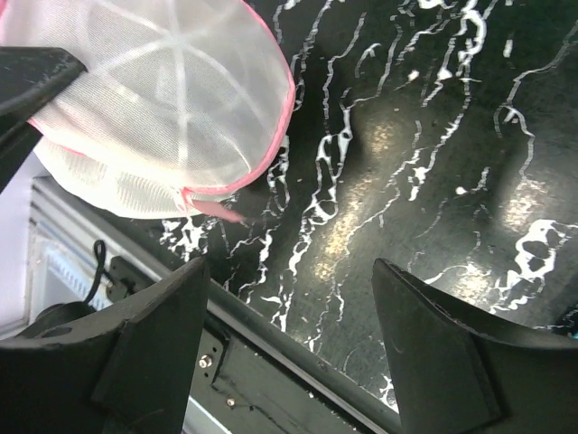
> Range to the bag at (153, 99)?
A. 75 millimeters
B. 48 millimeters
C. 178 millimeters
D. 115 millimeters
C
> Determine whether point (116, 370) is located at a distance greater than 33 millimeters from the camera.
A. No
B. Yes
B
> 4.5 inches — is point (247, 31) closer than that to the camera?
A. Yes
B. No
B
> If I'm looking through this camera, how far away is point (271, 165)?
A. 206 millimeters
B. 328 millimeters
B
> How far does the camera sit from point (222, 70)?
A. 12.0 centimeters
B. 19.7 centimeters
B
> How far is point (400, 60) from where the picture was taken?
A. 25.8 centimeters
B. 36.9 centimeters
A
